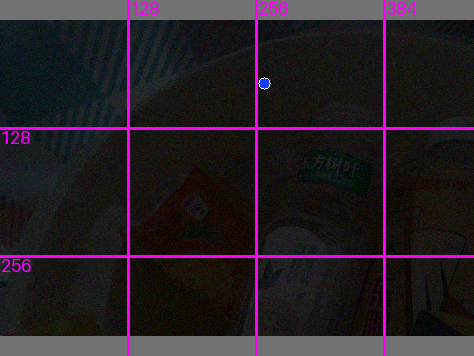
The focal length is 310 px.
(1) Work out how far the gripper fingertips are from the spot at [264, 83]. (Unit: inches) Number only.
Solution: 6.5
